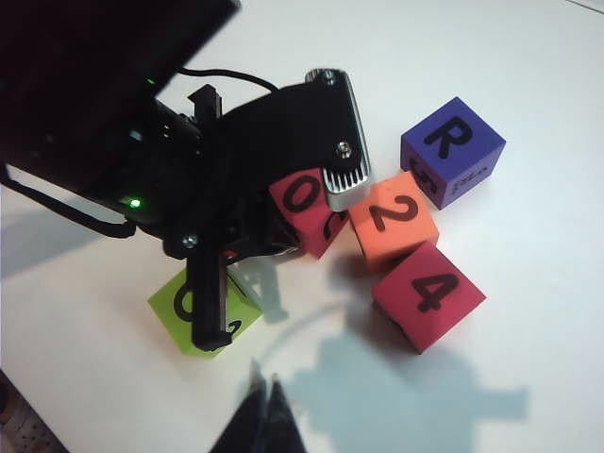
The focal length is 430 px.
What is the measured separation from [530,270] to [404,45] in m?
0.227

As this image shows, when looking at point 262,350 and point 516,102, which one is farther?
point 516,102

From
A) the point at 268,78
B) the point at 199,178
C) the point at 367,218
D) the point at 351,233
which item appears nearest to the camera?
the point at 199,178

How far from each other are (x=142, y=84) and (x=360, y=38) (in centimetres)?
30.3

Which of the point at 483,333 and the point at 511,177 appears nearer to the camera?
the point at 483,333

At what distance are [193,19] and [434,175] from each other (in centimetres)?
20.6

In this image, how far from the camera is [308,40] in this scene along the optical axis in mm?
420

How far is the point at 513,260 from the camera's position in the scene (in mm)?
317

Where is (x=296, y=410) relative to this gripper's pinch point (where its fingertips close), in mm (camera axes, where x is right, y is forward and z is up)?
(1, 214, -96)

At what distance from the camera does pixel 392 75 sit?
38.8 cm

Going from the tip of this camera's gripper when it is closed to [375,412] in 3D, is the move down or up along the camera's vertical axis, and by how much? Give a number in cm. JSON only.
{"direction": "down", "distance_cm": 9.4}

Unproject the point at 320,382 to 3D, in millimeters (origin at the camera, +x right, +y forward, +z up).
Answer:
(9, 313, -115)

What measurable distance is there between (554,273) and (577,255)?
0.070 ft

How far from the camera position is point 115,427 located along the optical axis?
0.329 meters

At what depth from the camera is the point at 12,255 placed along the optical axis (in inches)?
15.77

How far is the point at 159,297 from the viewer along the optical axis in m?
0.304

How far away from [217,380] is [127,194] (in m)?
0.190

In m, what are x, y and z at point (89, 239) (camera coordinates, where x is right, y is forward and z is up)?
(-0.198, 0.390, -0.013)

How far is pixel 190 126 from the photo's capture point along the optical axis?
21.3cm

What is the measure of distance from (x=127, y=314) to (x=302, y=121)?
0.248 meters

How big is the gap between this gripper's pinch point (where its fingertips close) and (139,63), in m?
0.118

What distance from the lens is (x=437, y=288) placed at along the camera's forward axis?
272 mm

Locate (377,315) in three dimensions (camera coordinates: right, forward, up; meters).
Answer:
(0.053, 0.321, -0.068)

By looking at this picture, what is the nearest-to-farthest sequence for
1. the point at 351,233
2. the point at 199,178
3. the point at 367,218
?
the point at 199,178, the point at 367,218, the point at 351,233

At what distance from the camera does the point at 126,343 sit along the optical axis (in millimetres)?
350

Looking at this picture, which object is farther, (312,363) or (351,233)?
(351,233)

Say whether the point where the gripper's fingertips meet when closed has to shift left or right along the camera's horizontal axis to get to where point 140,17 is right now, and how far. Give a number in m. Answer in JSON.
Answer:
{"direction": "left", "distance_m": 0.045}
